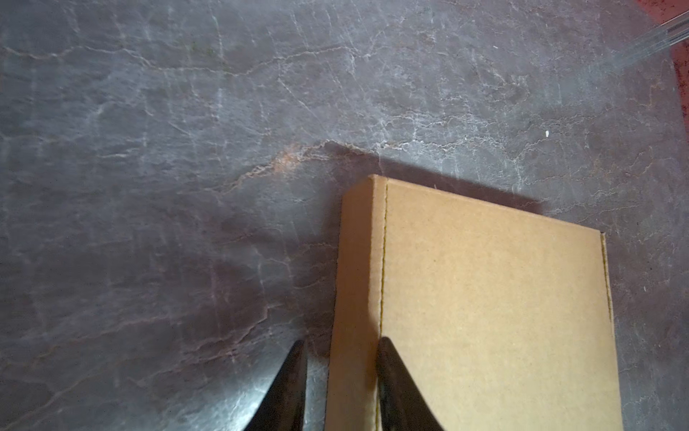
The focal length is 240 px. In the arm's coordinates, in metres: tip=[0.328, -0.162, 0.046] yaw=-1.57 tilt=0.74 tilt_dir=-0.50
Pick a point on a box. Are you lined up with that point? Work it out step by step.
Box: pixel (477, 280)
Where the gripper would land if lowered vertically: (310, 328)
Offset right in the image ~ 0.076 m
Offset up in the image ~ 0.023 m
Image right, in the arm's axes = (cos(yaw), sin(yaw)) = (cos(-1.57), sin(-1.57)) = (0.001, -1.000)
Image up, in the arm's axes = (-sin(yaw), cos(yaw)) = (1.000, 0.001)
Move = offset right * image right + offset up * image up = 0.076 * (0.001, -1.000) + 0.023 * (1.000, 0.001) = (0.023, -0.076) m
New position = tip + move = (0.328, -0.162) + (0.023, -0.076) = (0.351, -0.238) m
Length of the move = sqrt(0.023**2 + (-0.076)**2) = 0.079 m
Lined up (within 0.02 m)? 0.079 >= 0.02, so no
